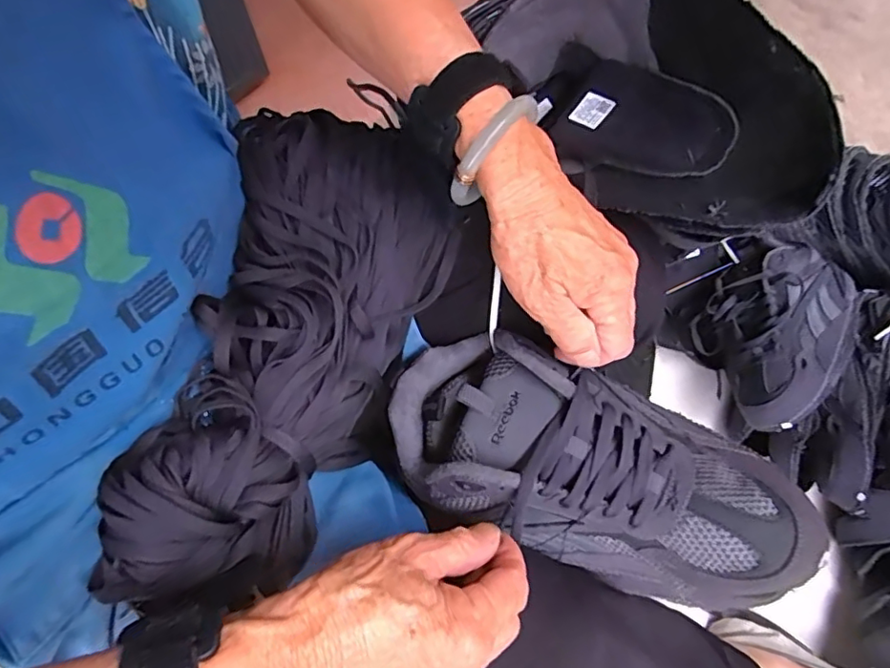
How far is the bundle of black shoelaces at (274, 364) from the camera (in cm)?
35.0
